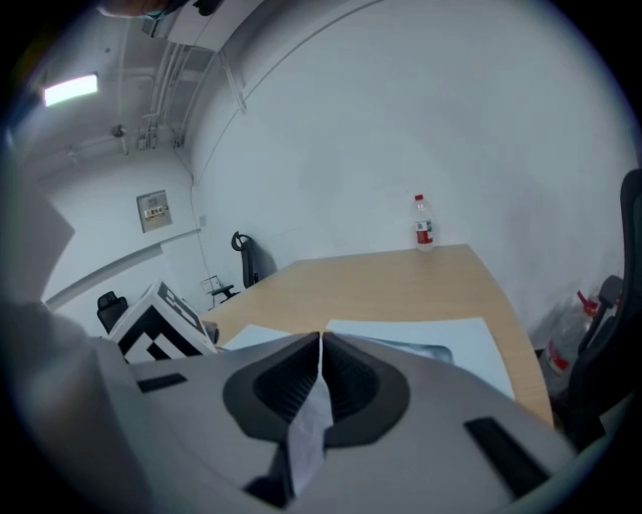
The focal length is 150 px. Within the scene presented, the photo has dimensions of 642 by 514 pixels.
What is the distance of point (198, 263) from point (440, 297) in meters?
2.64

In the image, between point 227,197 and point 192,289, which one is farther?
point 192,289

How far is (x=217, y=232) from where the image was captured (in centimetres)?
167.5

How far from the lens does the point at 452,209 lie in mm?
481

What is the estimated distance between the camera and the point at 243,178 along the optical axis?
1.08m

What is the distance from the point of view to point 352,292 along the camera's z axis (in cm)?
46.1

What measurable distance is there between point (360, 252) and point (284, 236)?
21.89 inches

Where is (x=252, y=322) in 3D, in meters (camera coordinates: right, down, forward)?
(-0.227, 0.212, 0.437)

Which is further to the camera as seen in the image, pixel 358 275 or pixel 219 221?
pixel 219 221

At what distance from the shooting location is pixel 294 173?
817mm

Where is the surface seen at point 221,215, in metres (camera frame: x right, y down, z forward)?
(-1.138, -0.462, 1.473)

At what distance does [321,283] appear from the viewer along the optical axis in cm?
59.1

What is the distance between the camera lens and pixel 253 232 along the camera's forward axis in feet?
4.07

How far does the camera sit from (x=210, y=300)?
76.59 inches

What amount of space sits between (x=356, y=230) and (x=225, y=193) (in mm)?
1359

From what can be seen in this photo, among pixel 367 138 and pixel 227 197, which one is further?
pixel 227 197

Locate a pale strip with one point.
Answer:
[304,426]

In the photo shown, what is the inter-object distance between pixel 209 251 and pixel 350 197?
7.494 ft
